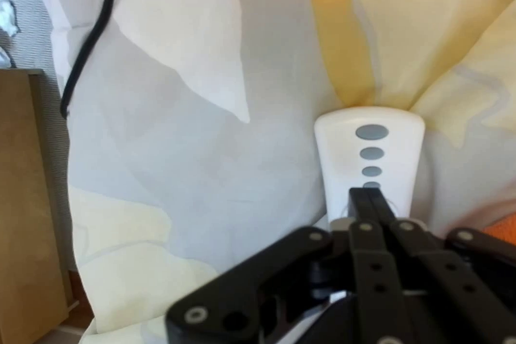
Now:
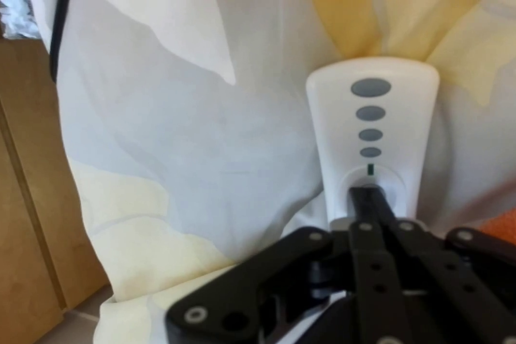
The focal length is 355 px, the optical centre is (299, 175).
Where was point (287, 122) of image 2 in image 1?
[292, 156]
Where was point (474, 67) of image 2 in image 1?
[450, 116]
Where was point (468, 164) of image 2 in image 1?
[446, 194]
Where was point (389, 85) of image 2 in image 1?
[387, 130]
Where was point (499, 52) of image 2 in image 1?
[469, 106]
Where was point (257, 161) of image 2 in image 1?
[262, 191]
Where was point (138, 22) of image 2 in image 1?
[163, 65]
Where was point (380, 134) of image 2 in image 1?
[380, 170]
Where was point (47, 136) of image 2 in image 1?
[3, 167]
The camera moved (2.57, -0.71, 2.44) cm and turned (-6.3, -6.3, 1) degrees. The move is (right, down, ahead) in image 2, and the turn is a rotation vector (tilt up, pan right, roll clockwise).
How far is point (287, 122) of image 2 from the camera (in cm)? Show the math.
Same point in image 1: (292, 156)
Lens distortion: small
Corrected for the turn = (292, 156) rotated by (6.3, 6.3, -1) degrees = (331, 116)
Parallax in x = 331 - 287 = 44 px
Pixels from centre = 331 - 299 = 32 px
Depth = (focal length × move right - pixels from centre × move ahead) / parallax = (355 × 2.57 - 32 × 2.44) / 44 = (912.35 - 78.08) / 44 = 834.27 / 44 = 19.0 cm
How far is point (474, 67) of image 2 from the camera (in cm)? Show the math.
Same point in image 1: (450, 116)
Lens distortion: small
Corrected for the turn = (450, 116) rotated by (6.3, 6.3, -1) degrees = (502, 67)
Parallax in x = 502 - 474 = 28 px
Pixels from centre = 502 - 299 = 203 px
Depth = (focal length × move right - pixels from centre × move ahead) / parallax = (355 × 2.57 - 203 × 2.44) / 28 = (912.35 - 495.32) / 28 = 417.03 / 28 = 14.9 cm
